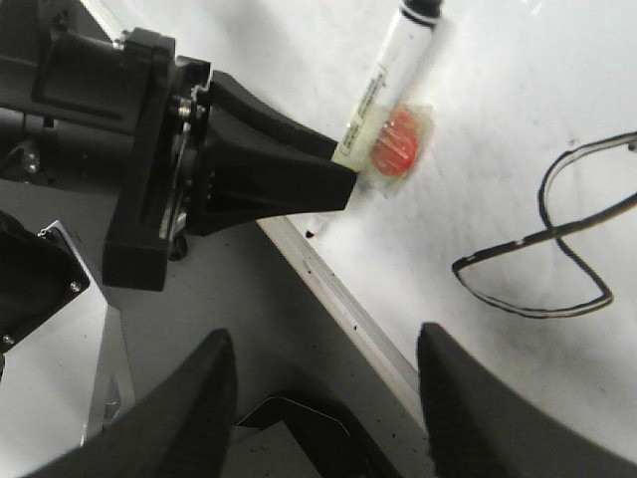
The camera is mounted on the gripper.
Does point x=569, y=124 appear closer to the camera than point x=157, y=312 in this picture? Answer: Yes
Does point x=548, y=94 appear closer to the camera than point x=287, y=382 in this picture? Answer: Yes
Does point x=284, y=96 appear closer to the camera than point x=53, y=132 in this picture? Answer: No
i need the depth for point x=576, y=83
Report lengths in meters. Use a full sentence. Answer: The estimated depth of point x=576, y=83 from the camera is 0.169 m.
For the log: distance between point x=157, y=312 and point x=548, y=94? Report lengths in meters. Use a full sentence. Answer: Going straight from point x=157, y=312 to point x=548, y=94 covers 1.453 m.
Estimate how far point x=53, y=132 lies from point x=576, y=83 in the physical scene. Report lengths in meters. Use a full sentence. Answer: Taking depth into account, point x=576, y=83 and point x=53, y=132 are 0.189 m apart.
